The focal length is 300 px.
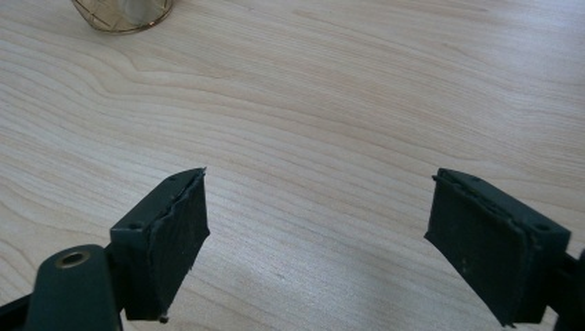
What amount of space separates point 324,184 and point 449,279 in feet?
0.225

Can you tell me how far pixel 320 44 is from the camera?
0.216 meters

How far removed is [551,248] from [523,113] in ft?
0.493

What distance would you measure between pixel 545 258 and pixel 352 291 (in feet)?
0.252

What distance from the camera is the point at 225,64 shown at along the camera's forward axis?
0.679ft

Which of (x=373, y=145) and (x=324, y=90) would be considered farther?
(x=324, y=90)

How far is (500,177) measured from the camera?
0.501 feet

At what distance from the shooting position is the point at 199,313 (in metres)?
0.122

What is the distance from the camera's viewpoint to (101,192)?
0.154m

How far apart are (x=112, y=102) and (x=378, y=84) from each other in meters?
0.170

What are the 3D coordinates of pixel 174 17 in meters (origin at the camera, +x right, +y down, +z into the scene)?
(-0.095, -0.119, 0.240)

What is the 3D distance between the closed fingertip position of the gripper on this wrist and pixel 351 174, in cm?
4.9

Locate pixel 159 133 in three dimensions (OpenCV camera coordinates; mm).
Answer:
(-77, -19, 174)

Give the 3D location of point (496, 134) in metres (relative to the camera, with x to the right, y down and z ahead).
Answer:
(0.115, -0.017, 0.168)

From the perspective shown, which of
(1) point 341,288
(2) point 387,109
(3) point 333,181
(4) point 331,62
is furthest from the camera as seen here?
(4) point 331,62

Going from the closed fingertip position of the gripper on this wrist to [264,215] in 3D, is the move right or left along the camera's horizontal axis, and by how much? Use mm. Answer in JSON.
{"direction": "left", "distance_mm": 22}

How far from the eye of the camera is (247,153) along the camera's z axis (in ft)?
0.541

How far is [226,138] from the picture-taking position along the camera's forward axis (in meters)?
0.171

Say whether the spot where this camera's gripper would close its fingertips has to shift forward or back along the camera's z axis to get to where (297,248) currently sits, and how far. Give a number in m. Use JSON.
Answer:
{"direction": "forward", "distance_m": 0.023}

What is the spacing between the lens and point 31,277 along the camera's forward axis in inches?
5.17

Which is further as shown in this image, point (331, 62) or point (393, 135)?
point (331, 62)

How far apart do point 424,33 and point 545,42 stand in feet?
0.275

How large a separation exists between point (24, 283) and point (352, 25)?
24.8cm

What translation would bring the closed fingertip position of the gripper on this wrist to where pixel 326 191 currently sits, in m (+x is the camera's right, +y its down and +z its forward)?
(0.008, 0.006, 0.039)

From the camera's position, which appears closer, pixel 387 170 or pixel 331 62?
pixel 387 170

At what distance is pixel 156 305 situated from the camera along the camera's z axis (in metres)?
0.065

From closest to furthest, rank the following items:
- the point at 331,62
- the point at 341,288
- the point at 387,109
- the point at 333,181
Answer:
the point at 341,288, the point at 333,181, the point at 387,109, the point at 331,62
